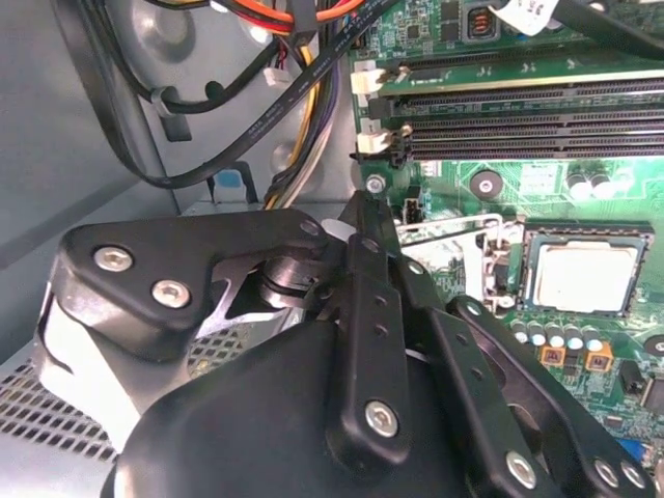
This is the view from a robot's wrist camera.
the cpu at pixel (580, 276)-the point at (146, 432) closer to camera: point at (146, 432)
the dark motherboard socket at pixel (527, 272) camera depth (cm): 16.9
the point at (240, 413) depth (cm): 6.2
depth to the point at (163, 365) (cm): 7.1
